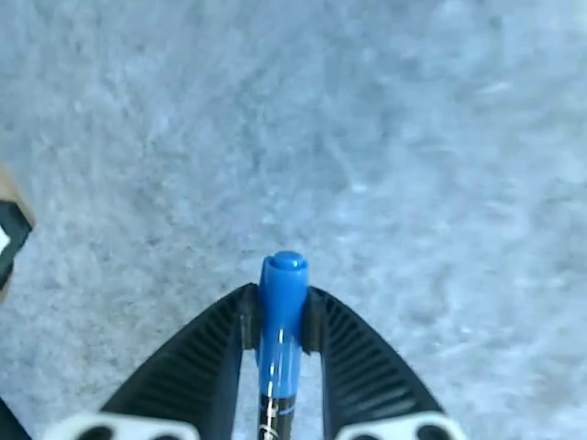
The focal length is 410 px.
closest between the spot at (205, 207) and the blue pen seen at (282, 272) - the blue pen seen at (282, 272)
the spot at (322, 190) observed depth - 14 cm
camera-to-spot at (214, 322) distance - 11 cm
